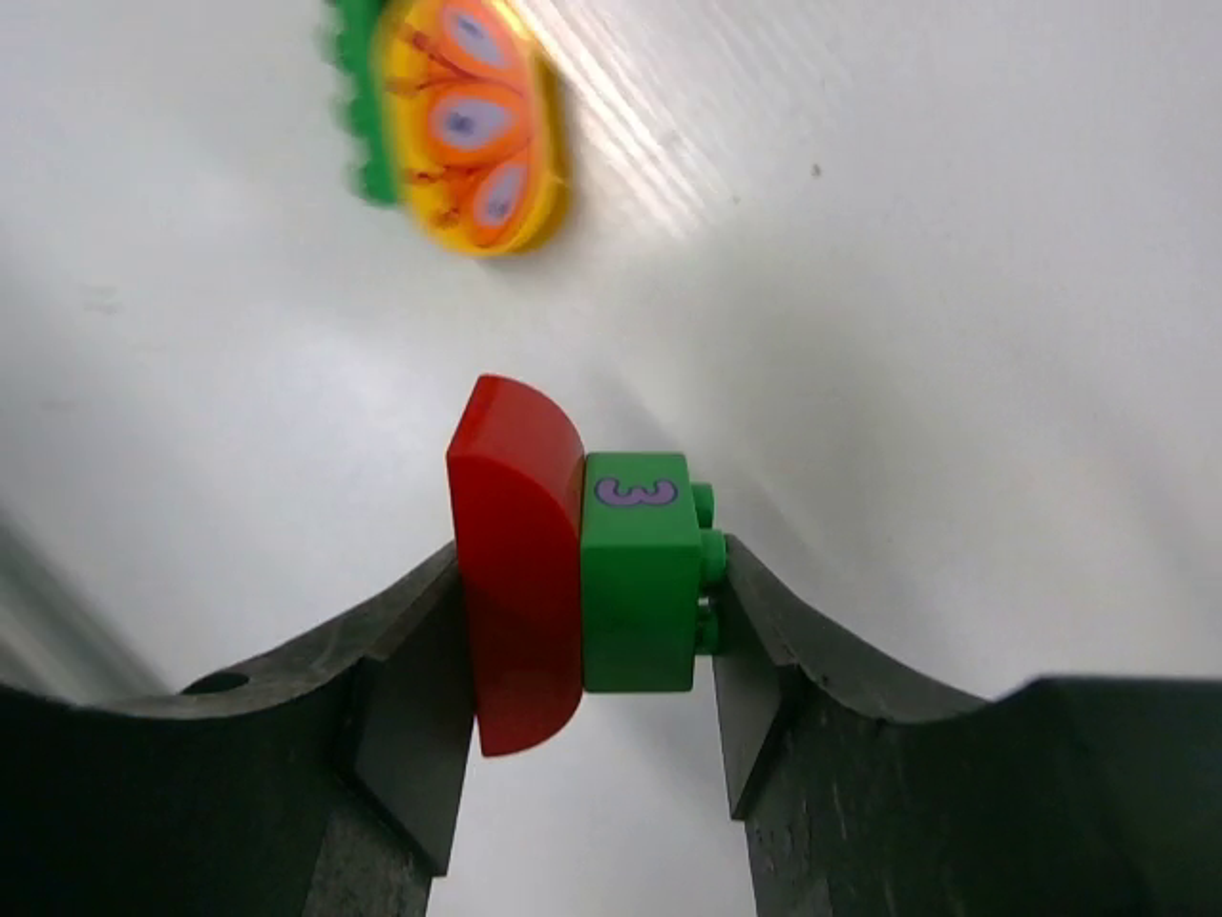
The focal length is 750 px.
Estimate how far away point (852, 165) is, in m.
0.195
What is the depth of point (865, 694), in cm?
7.2
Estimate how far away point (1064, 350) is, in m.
0.202
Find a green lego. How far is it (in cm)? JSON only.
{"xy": [652, 543], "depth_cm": 12.1}
